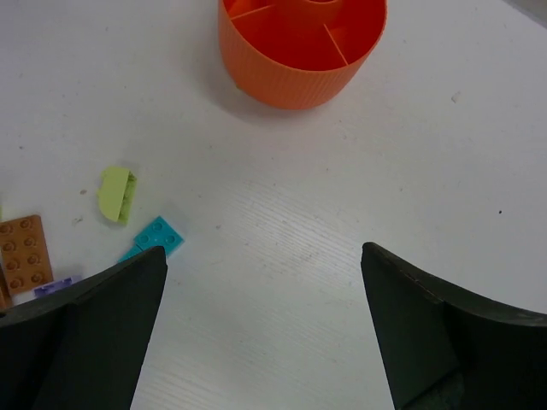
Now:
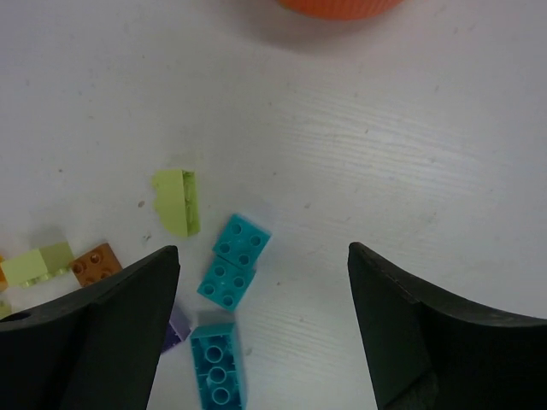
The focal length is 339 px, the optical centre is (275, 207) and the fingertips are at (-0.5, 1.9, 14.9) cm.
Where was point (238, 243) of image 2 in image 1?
[156, 237]
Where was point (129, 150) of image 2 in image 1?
[88, 148]
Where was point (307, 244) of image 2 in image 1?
[210, 256]
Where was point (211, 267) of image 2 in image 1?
[128, 252]
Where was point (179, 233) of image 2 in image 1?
[111, 220]
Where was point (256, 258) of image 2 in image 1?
[168, 253]
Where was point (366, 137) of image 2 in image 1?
[273, 188]
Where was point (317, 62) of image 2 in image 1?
[251, 129]
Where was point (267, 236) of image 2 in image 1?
[180, 238]
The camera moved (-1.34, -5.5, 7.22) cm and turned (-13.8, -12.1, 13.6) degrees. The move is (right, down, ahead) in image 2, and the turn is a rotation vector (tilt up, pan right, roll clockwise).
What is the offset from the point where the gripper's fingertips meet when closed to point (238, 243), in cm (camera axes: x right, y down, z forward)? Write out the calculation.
In image 1: (156, 237)
Lens distortion: small
With the camera's turn undone = (156, 237) rotated by (13.8, 12.1, -13.6) degrees = (232, 174)
Shift in y = 174 - 243 = -69 px
Pixels from centre = 174 - 207 = -33 px
Depth = (focal length × move down - pixels from centre × move ahead) / shift = (339 × (-5.5) - (-33) × 7.22) / (-69) = (-1864.5 - (-238.26)) / (-69) = -1626.24 / (-69) = 23.6 cm
Right of the camera = (x - centre x) × depth / focal length = (238 - 275) × 23.6 / 339 = -2.6 cm
Down from the camera = (y - centre y) × depth / focal length = (243 - 207) × 23.6 / 339 = 2.5 cm
From the fingertips = (right, down, depth) - fingertips = (-2.6, 2.5, 23.6) - (-0.5, 1.9, 14.9) = (-2.1, 0.6, 8.7) cm
Between the fingers? no
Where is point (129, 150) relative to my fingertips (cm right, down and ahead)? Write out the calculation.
In image 1: (88, 148)
Lens distortion: small
With the camera's turn undone = (88, 148) rotated by (13.8, 12.1, -13.6) degrees = (148, 106)
Shift in y = 106 - 150 = -44 px
Pixels from centre = 106 - 207 = -101 px
Depth = (focal length × move down - pixels from centre × move ahead) / shift = (339 × (-5.5) - (-101) × 7.22) / (-44) = (-1864.5 - (-729.22)) / (-44) = -1135.28 / (-44) = 25.8 cm
Right of the camera = (x - centre x) × depth / focal length = (129 - 275) × 25.8 / 339 = -11.1 cm
Down from the camera = (y - centre y) × depth / focal length = (150 - 207) × 25.8 / 339 = -4.3 cm
From the fingertips = (right, down, depth) - fingertips = (-11.1, -4.3, 25.8) - (-0.5, 1.9, 14.9) = (-10.6, -6.2, 10.9) cm
Between the fingers? no
